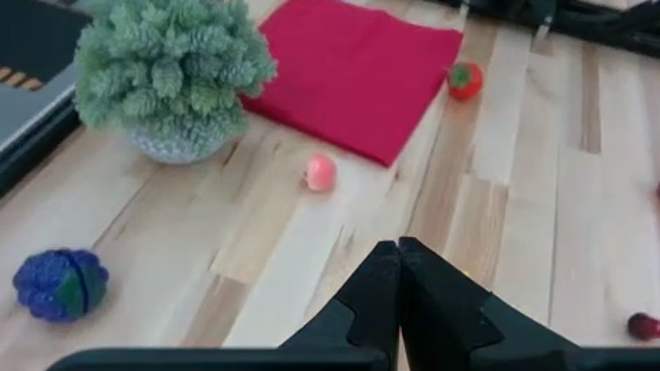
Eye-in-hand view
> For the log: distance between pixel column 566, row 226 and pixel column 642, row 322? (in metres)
roughly 0.099 m
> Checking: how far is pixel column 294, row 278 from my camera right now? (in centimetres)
roughly 35.6 cm
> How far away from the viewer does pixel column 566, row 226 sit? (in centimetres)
roughly 39.9 cm
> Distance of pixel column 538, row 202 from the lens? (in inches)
roughly 16.3 in
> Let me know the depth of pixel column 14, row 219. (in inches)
roughly 14.8 in
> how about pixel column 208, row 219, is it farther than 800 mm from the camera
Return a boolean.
false
